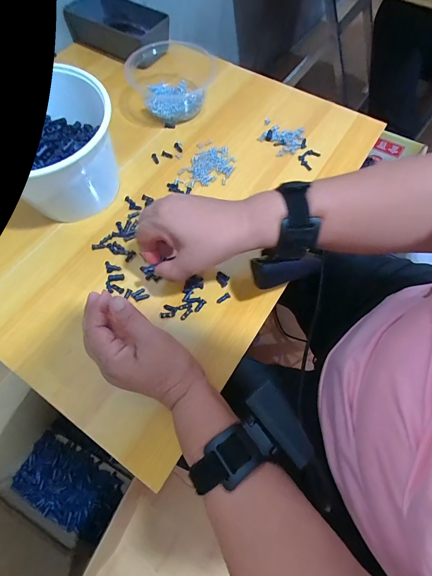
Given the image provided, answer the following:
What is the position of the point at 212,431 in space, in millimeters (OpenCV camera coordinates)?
(-3, 122, 252)

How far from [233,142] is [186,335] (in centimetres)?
31.0

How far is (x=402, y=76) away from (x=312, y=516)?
4.503 ft

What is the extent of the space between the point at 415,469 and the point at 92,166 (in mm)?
425

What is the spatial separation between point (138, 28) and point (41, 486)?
95.6 centimetres

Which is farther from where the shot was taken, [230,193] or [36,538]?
[36,538]

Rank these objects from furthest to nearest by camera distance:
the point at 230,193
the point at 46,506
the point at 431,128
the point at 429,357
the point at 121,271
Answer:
the point at 431,128
the point at 46,506
the point at 230,193
the point at 121,271
the point at 429,357

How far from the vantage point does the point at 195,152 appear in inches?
17.75

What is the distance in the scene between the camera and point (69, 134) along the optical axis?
1.277ft

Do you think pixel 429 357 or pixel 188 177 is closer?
pixel 429 357

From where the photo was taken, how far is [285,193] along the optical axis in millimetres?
253

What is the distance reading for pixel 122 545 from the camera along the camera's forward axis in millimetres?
647

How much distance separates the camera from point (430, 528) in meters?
0.165

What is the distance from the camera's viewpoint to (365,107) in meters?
1.160

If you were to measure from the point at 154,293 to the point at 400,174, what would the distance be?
278 mm

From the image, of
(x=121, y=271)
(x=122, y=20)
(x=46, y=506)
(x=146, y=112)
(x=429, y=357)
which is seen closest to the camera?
(x=429, y=357)

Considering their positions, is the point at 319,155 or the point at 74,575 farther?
the point at 74,575

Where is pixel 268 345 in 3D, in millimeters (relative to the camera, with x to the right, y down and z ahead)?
(149, 162, 834)

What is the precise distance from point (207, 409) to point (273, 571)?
0.371ft

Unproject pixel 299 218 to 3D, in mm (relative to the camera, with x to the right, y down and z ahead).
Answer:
(72, -60, 252)

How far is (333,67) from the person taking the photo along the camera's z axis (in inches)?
43.29

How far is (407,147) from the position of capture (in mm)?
924

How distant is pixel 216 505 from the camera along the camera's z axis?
8.70 inches
